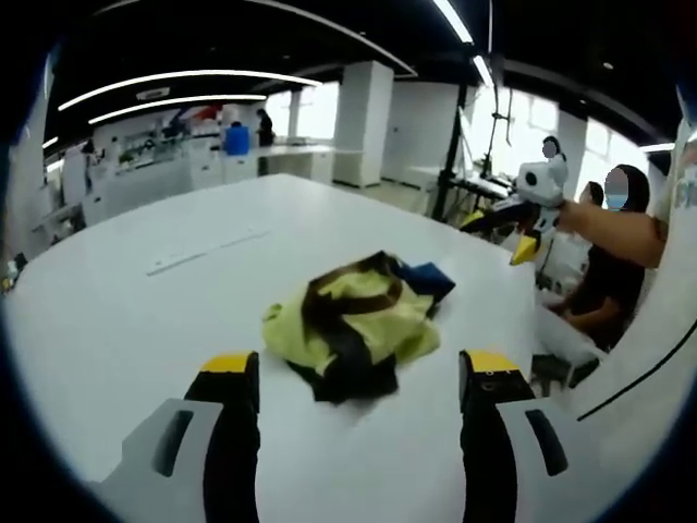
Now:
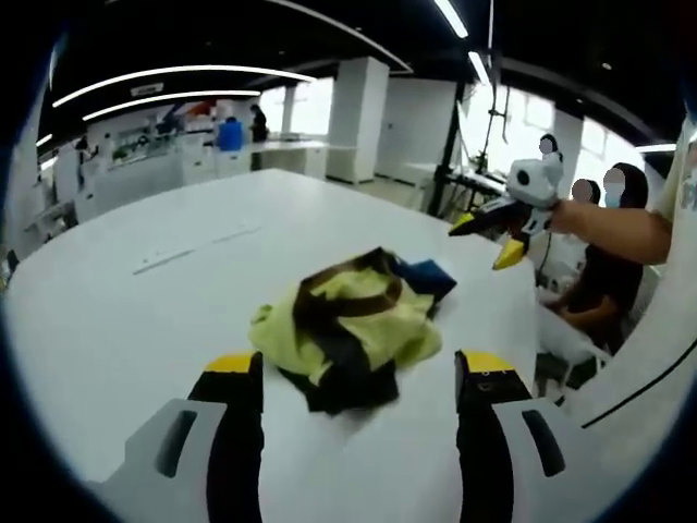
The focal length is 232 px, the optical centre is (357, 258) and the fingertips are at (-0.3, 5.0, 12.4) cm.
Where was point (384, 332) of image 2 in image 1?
[385, 329]
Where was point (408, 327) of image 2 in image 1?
[408, 325]
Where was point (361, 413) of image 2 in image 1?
[363, 403]
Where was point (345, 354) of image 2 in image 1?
[348, 348]
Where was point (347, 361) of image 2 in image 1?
[351, 354]
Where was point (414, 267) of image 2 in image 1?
[415, 270]
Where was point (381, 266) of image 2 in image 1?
[383, 268]
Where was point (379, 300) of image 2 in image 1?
[380, 299]
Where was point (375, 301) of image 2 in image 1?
[376, 300]
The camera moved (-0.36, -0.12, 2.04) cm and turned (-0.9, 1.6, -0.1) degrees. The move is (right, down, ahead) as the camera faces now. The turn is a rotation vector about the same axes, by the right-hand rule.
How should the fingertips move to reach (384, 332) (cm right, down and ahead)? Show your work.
Match in image 1: (385, 329)
Lens distortion: small
With the camera's turn undone = (385, 329) rotated by (0.9, -1.6, 0.1) degrees = (378, 325)
Shift in y = 325 - 332 = -7 px, too small to triangulate
Depth by eye ≈ 21.2 cm
Right of the camera ≈ 2.6 cm
Down from the camera ≈ 7.1 cm
Offset = (right, down, depth) - fingertips = (2.6, 7.1, 21.2) - (-0.3, 5.0, 12.4) = (2.9, 2.1, 8.8) cm
Between the fingers? no
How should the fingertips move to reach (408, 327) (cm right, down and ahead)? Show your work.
Match in image 1: (408, 325)
Lens distortion: small
With the camera's turn undone = (408, 325) rotated by (0.9, -1.6, 0.1) degrees = (401, 321)
Shift in x = 401 - 408 = -7 px, too small to triangulate
Depth by eye ≈ 22.1 cm
Right of the camera ≈ 5.1 cm
Down from the camera ≈ 6.9 cm
Offset = (right, down, depth) - fingertips = (5.1, 6.9, 22.1) - (-0.3, 5.0, 12.4) = (5.4, 1.9, 9.7) cm
Between the fingers? no
